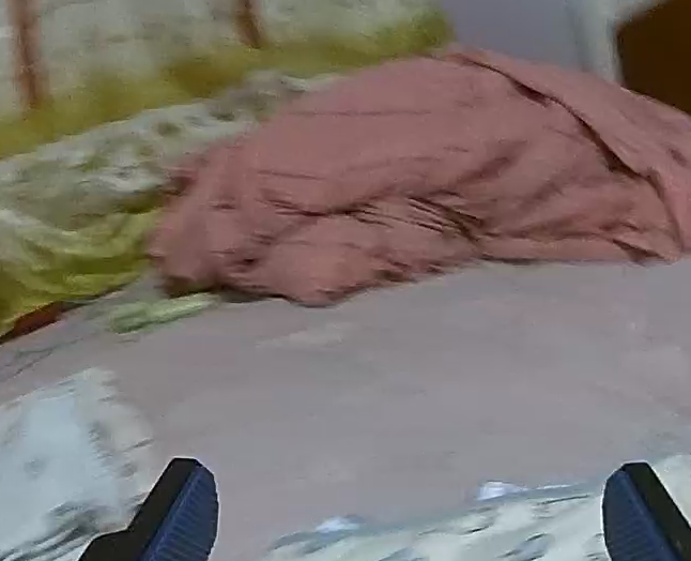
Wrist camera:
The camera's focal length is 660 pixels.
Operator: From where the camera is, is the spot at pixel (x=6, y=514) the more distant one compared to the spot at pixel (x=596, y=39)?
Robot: no
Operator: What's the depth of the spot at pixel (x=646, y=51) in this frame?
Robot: 1.334 metres
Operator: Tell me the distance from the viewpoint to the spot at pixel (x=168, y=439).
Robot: 0.605 metres
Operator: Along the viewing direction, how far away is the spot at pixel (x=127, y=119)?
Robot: 1.136 metres
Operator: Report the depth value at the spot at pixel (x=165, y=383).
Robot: 0.752 metres
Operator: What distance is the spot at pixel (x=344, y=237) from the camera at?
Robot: 0.948 metres
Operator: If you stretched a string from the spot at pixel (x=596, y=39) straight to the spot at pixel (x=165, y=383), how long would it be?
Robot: 1.308 metres
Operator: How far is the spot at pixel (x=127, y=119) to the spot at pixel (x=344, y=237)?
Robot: 0.501 metres
